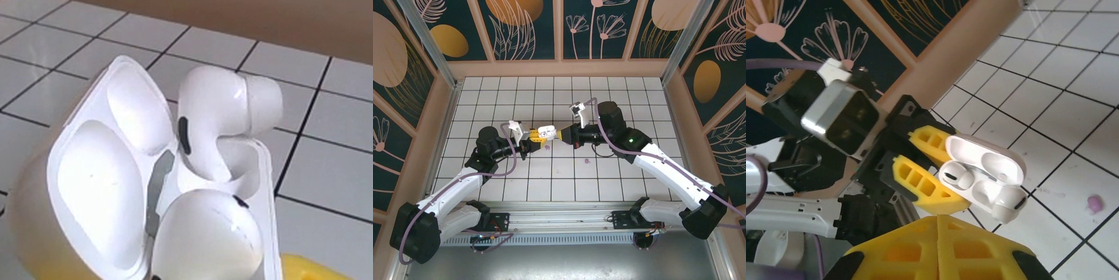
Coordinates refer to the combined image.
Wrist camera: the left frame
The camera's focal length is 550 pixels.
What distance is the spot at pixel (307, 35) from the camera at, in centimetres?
77.0 centimetres.
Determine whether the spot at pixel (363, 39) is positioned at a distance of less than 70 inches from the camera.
Yes.
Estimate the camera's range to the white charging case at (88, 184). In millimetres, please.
75 millimetres.
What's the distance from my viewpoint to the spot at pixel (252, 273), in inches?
2.9 inches.
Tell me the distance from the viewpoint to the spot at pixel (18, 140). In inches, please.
21.1 inches.
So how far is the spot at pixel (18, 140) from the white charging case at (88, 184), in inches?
19.1 inches.
